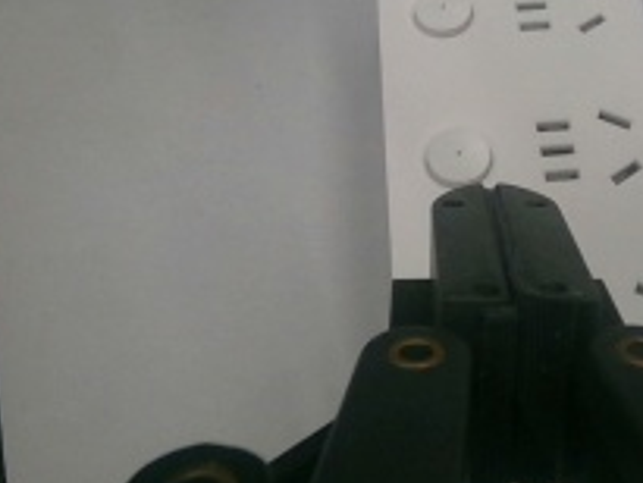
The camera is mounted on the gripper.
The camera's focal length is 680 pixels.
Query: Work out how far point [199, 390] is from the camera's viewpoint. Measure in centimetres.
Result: ~17.3 centimetres
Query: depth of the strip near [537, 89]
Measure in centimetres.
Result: ~15.5 centimetres
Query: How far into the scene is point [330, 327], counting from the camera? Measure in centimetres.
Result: ~17.4 centimetres
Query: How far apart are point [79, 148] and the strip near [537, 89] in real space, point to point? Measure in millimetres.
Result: ~131 millimetres
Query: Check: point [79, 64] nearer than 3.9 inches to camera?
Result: No
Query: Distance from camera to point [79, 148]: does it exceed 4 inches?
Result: Yes
